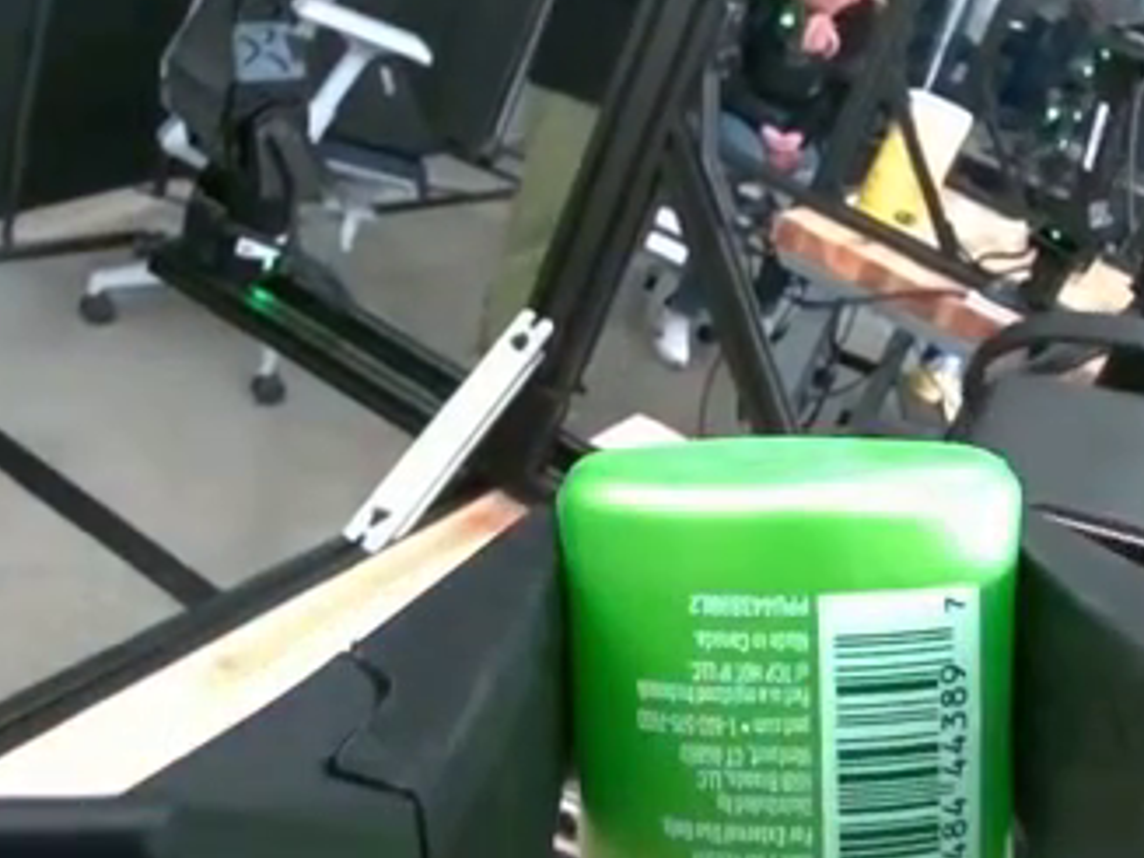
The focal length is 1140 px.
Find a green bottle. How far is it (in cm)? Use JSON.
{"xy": [788, 565], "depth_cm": 8.4}
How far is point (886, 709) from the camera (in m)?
0.084
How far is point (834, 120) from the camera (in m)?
1.736
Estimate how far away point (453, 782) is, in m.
0.065
